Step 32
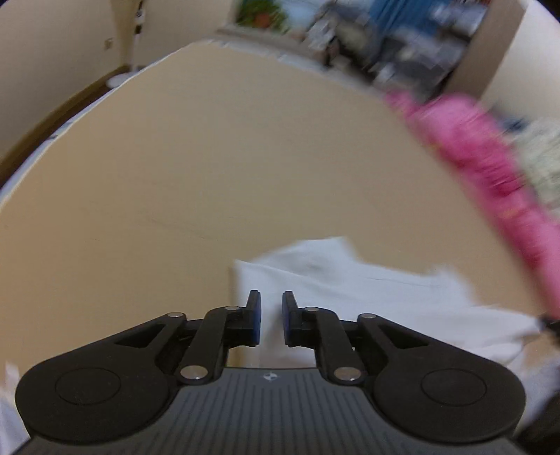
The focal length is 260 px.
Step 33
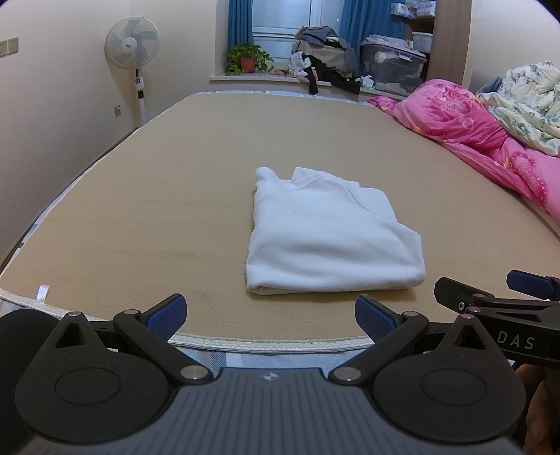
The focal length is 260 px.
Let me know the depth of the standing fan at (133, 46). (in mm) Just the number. 1346
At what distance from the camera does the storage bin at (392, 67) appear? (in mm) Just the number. 1812
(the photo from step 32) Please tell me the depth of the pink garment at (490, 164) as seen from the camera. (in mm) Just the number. 848
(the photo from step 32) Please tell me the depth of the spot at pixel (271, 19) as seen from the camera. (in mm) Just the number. 1666
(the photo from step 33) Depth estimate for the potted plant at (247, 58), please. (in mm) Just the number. 2051
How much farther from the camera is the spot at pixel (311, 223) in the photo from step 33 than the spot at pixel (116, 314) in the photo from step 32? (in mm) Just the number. 128
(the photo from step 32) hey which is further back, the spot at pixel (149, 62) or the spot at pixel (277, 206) spot at pixel (149, 62)
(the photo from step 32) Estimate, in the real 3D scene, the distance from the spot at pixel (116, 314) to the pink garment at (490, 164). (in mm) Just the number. 1356
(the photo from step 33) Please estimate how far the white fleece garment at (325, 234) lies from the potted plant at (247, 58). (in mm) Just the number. 2394
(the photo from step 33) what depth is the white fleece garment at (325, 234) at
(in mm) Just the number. 350
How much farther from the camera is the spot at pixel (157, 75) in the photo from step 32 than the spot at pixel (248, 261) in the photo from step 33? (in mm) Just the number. 313
